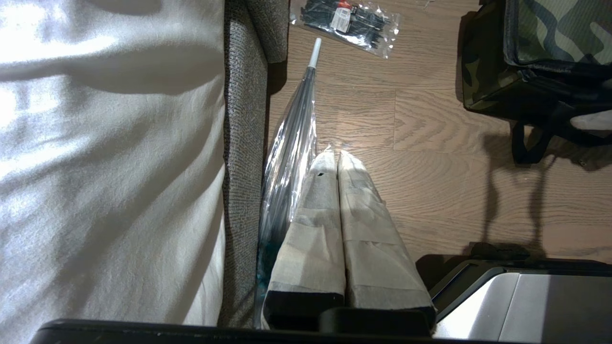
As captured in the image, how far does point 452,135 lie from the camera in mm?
659

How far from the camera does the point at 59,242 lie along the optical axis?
0.421 ft

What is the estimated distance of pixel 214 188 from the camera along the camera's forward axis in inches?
11.58

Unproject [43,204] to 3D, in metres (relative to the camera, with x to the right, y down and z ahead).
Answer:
(-0.104, 0.010, 0.122)

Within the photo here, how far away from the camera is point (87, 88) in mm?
140

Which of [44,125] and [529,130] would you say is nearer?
[44,125]

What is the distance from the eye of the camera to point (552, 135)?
1.974ft

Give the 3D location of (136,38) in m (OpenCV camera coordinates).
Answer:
(-0.093, -0.077, 0.170)

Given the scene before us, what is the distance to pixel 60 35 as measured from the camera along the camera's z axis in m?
0.129

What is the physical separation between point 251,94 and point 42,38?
1.024 ft

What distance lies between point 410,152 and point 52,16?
0.626 metres

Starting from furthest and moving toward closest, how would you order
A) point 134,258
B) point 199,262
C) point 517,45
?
point 517,45 > point 199,262 > point 134,258

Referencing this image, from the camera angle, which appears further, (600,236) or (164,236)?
(600,236)

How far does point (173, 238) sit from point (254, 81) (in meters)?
0.283

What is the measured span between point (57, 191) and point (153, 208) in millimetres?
71

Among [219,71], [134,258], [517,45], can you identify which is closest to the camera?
[134,258]

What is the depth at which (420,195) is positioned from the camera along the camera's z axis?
65.1 centimetres

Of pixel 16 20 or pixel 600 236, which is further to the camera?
pixel 600 236

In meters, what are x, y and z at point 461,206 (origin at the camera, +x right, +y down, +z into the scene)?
(0.331, 0.060, 0.648)

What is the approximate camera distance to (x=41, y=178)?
12.1 cm

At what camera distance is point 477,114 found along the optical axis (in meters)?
0.661

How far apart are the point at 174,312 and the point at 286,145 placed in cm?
46.4

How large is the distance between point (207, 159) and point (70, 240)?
14.6 centimetres
